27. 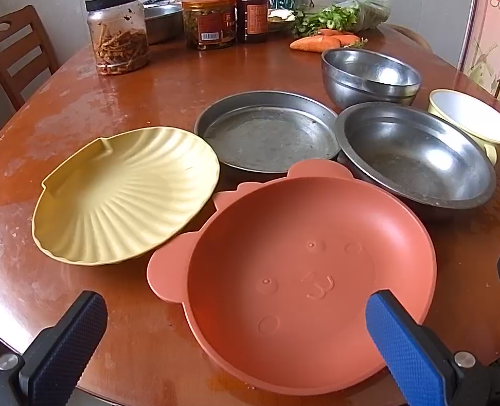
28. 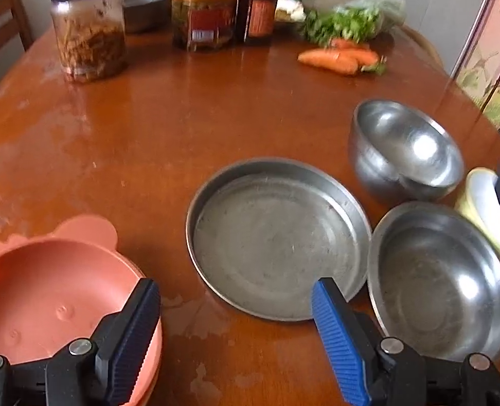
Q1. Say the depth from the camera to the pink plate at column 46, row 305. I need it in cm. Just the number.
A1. 17.3

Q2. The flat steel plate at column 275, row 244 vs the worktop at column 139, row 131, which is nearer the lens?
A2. flat steel plate

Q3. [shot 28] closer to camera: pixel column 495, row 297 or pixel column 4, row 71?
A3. pixel column 495, row 297

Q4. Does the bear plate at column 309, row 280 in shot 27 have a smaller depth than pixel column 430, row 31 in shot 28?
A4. Yes.

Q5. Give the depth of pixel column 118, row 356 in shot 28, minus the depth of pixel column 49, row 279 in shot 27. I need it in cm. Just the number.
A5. -11.8

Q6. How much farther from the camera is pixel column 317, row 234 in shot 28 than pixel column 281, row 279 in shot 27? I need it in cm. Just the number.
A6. 6.1

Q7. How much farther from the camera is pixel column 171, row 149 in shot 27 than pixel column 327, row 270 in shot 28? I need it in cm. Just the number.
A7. 3.9

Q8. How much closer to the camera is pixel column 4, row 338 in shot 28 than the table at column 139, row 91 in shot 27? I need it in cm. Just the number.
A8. 25.6

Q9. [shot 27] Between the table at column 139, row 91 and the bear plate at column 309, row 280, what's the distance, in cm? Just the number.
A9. 35.4

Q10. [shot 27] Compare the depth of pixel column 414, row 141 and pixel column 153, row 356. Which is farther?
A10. pixel column 414, row 141

